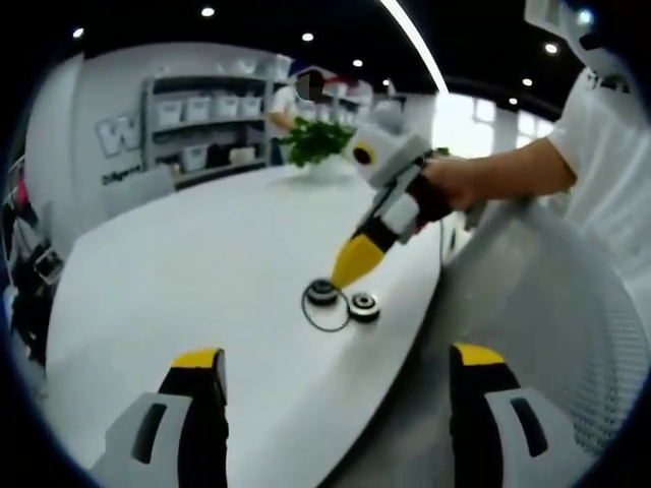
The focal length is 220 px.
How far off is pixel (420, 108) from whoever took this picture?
396.4 cm
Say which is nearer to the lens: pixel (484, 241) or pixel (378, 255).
Pixel (378, 255)
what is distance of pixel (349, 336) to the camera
23.6 cm
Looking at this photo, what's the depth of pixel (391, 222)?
17.2 cm
